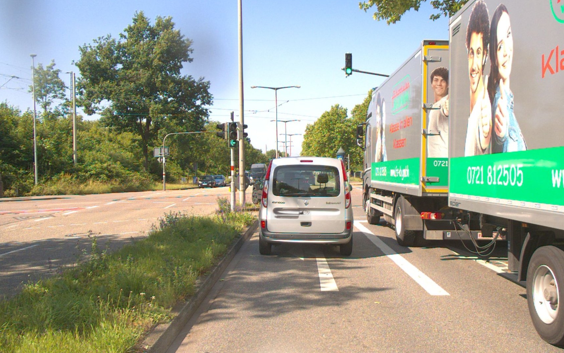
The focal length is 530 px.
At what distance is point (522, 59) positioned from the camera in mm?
5326

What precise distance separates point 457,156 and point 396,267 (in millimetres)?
2196

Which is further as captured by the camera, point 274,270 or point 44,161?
point 44,161

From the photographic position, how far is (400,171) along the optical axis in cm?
1142

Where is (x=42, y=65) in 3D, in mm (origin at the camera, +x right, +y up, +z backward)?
(-23386, 10322, -52816)

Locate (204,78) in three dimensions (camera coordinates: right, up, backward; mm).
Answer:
(-10368, 12558, -71845)

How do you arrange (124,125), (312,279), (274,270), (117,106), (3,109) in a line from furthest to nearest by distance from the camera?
(124,125) → (117,106) → (3,109) → (274,270) → (312,279)

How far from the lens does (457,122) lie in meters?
7.43

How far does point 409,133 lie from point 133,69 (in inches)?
2625

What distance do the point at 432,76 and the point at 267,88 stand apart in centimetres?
4879

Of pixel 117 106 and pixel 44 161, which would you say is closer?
pixel 44 161

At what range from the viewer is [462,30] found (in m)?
7.25

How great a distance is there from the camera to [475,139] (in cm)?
674

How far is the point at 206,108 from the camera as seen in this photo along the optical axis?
7449 centimetres

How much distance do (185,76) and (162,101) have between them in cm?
502

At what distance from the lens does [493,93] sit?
243 inches

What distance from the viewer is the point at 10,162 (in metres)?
42.5

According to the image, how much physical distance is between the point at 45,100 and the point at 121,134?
18.9 m

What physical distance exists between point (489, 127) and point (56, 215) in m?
20.9

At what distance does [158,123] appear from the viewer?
69278 mm

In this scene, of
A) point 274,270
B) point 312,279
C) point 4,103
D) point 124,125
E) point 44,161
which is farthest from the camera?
point 124,125

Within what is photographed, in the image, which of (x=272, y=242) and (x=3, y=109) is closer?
(x=272, y=242)

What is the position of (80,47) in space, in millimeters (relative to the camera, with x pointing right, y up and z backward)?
(-25293, 15405, -67802)
